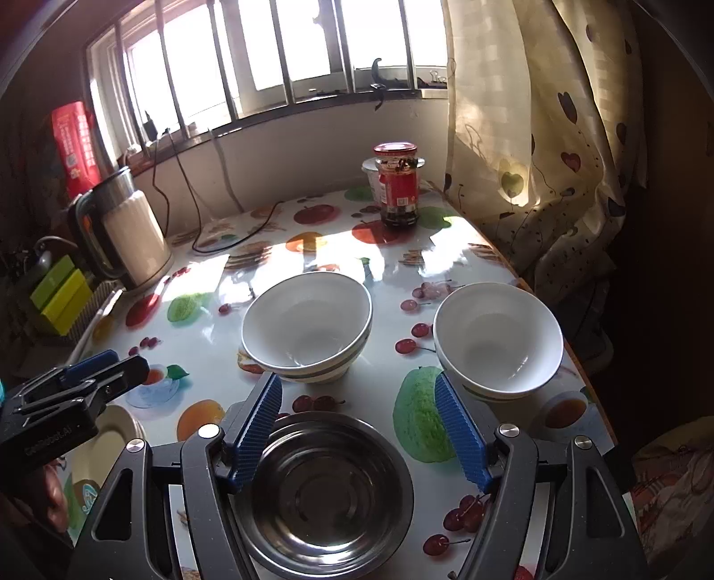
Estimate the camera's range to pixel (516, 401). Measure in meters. roughly 0.203 m
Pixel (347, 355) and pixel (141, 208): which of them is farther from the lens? pixel (141, 208)
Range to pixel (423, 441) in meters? roughly 0.197 m
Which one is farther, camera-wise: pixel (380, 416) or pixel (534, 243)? pixel (534, 243)
